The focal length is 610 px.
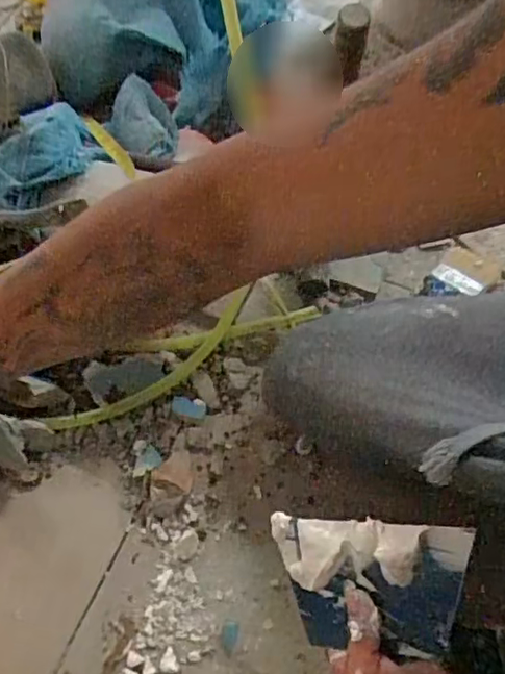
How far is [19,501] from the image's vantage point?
21.08 inches

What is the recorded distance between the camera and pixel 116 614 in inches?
19.58

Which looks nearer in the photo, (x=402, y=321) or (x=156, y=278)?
(x=156, y=278)

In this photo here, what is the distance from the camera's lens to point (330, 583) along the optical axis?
1.521ft

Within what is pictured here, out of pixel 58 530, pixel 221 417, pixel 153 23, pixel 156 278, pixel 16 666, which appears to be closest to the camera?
pixel 156 278

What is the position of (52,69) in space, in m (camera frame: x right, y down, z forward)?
(-0.256, -0.340, 0.771)

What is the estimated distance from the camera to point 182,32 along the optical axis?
2.544 ft

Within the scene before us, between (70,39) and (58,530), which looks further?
(70,39)

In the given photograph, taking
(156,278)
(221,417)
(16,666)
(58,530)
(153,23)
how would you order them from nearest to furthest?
(156,278) < (16,666) < (58,530) < (221,417) < (153,23)

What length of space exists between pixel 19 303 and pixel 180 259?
0.305 feet

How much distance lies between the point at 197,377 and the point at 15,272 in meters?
0.31

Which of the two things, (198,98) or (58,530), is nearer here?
(58,530)

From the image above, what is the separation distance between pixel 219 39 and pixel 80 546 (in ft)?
2.01

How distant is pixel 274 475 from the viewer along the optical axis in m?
0.59

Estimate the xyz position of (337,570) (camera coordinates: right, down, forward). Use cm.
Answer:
(6.3, 17.6, 45.8)

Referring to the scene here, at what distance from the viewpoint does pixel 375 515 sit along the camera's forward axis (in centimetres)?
56.9

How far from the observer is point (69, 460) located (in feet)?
1.83

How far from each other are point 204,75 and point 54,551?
57.9cm

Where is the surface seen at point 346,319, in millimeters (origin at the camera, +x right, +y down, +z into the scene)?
(80, -14, 543)

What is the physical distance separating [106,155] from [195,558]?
42.3cm

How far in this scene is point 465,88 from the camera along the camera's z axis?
243 millimetres

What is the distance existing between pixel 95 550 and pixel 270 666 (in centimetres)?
17.7

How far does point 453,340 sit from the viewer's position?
1.616 ft
